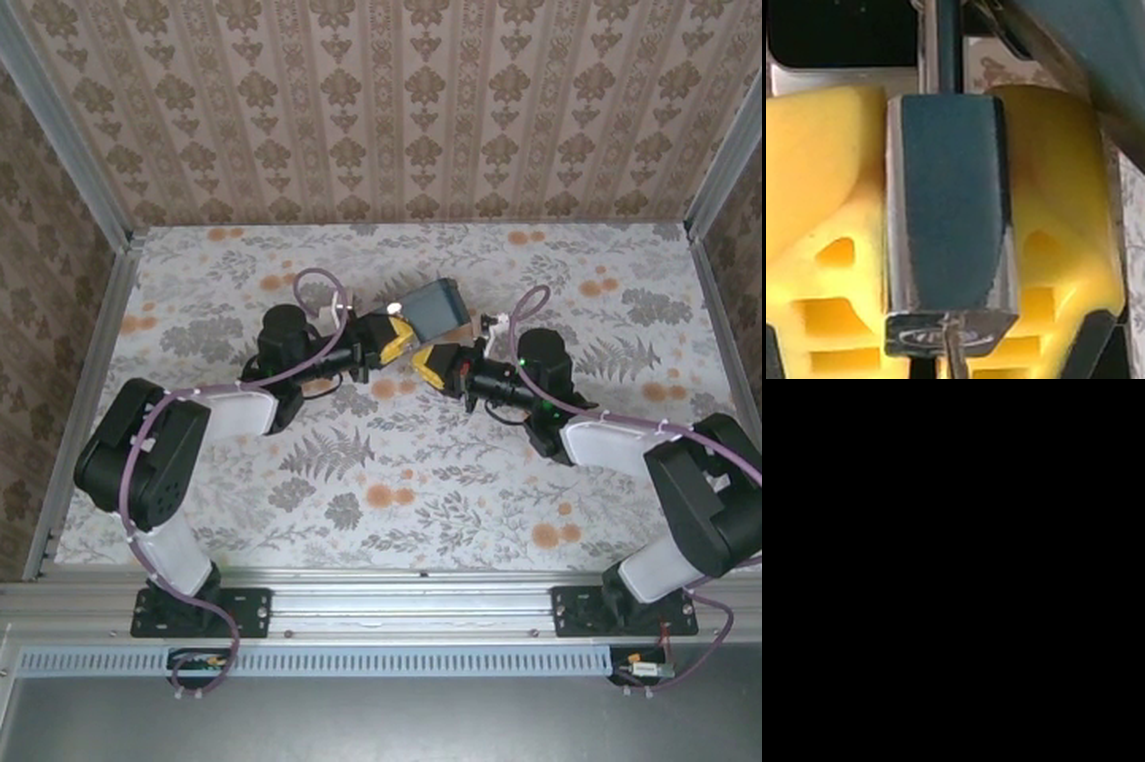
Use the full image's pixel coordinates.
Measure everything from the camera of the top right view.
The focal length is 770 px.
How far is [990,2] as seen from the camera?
0.11m

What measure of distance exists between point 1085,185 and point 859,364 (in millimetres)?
45

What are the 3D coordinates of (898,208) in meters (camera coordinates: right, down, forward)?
(-0.006, 0.002, 0.085)

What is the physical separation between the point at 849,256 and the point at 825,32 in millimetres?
93

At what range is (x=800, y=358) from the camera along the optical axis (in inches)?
4.51

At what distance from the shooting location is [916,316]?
0.08m

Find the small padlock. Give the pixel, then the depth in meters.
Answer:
(951, 230), 0.084 meters

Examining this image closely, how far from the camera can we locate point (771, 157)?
10.3 centimetres

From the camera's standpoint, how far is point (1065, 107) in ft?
0.35

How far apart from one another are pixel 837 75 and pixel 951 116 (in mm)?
97

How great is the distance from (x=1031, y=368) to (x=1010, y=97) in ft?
0.16

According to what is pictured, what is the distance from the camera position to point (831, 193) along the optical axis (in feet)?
0.31

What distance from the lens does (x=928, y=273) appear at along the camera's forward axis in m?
0.08

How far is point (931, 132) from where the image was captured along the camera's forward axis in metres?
0.09

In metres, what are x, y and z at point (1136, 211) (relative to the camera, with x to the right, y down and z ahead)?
(0.146, 0.018, 0.618)
